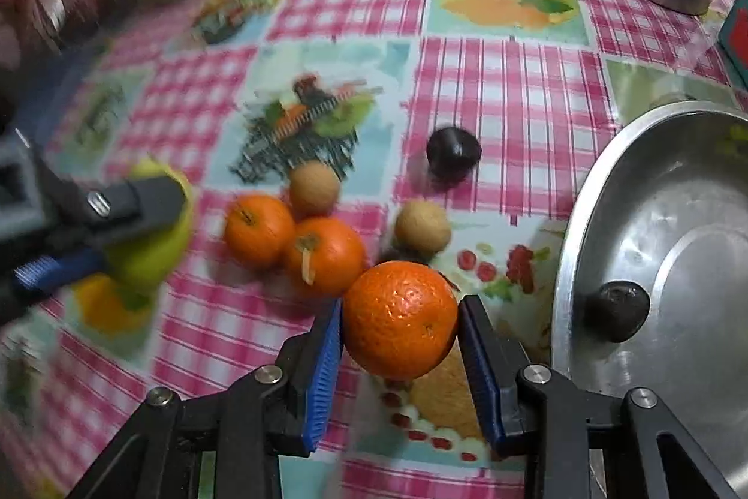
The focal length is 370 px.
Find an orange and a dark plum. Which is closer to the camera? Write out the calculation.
Orange: pixel (400, 319), depth ≈ 10.4 cm
Dark plum: pixel (454, 152), depth ≈ 16.8 cm
Compare the depths: 10.4 < 16.8
Closer to the camera: orange
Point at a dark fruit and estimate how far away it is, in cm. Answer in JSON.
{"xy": [618, 310], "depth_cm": 13.0}
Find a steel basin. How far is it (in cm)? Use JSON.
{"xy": [579, 219], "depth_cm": 13.4}
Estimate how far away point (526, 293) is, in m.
0.158
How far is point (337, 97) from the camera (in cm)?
21.8
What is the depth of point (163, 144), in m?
0.230
